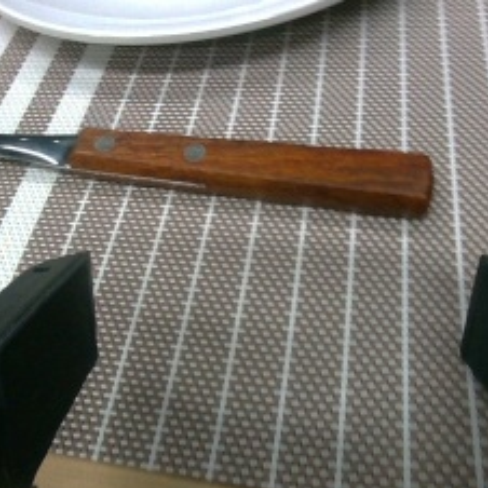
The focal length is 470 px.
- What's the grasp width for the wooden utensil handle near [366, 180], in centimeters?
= 1.6
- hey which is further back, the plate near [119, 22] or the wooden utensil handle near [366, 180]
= plate
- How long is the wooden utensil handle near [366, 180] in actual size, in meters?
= 0.100
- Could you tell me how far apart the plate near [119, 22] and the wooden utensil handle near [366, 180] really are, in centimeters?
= 9.5
